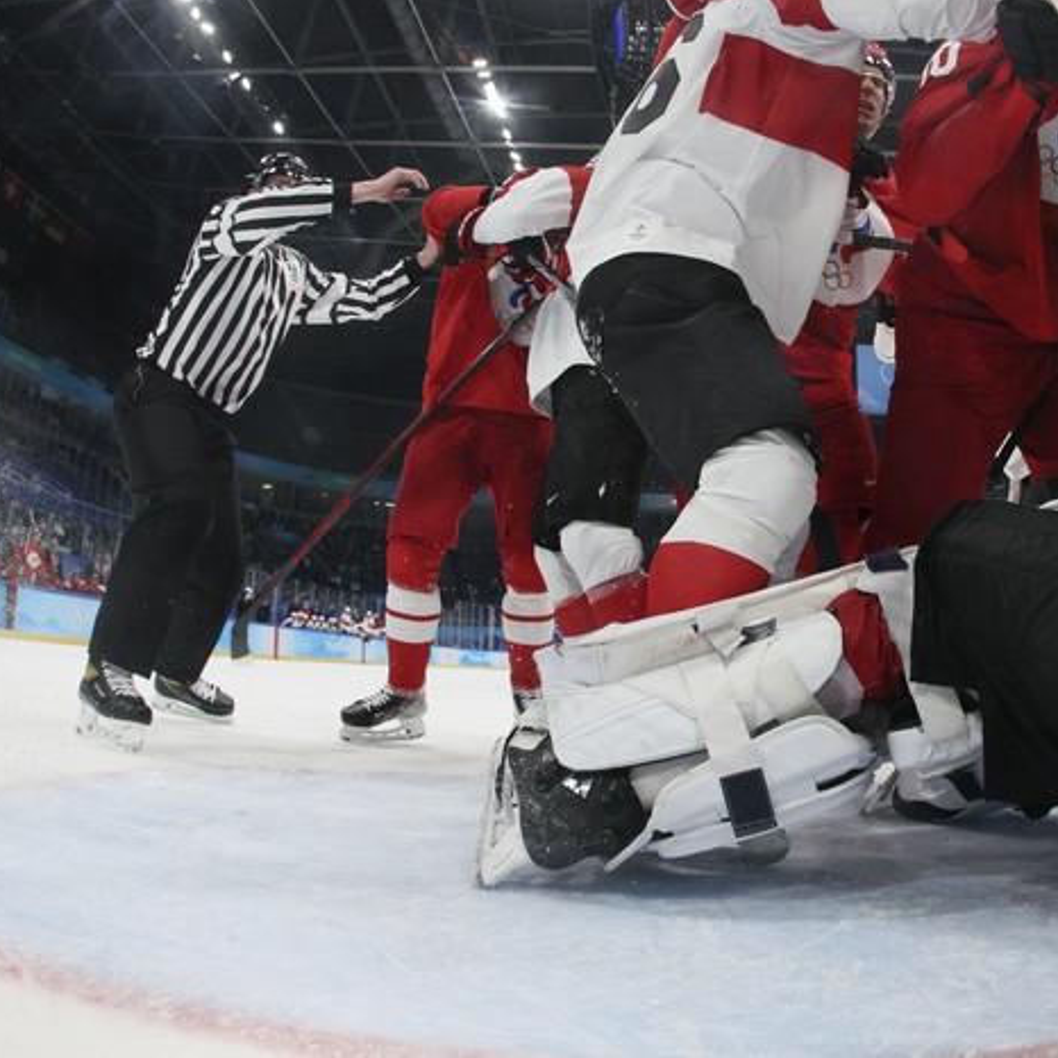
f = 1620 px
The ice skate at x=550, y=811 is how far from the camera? Depth: 7.6ft.
